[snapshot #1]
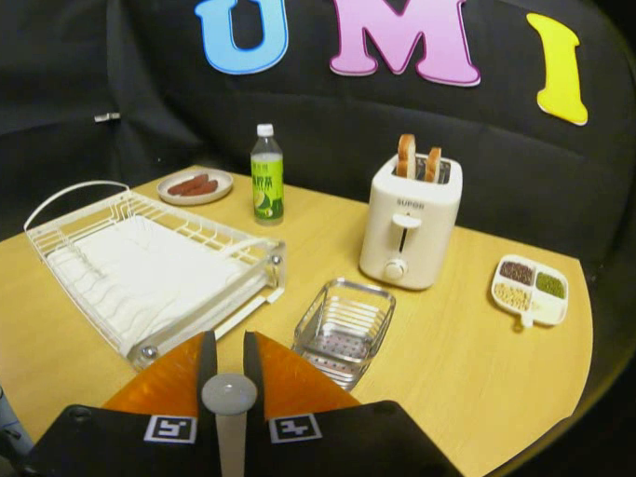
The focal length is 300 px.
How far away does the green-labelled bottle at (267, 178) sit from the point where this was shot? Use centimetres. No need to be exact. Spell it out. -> fifty-three centimetres
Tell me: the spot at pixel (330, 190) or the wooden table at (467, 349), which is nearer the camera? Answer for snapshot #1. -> the wooden table at (467, 349)
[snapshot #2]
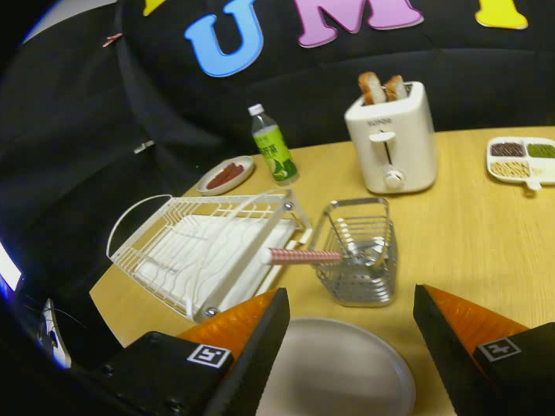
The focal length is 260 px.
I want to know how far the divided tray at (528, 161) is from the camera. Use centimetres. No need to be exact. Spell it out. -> twenty-six centimetres
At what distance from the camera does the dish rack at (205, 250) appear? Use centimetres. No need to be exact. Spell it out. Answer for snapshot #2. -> forty-nine centimetres
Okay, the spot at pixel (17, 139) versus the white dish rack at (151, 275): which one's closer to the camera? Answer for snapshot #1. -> the white dish rack at (151, 275)
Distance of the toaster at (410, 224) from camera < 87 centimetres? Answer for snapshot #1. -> yes
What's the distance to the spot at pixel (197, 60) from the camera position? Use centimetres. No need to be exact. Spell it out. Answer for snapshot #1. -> seventy-three centimetres
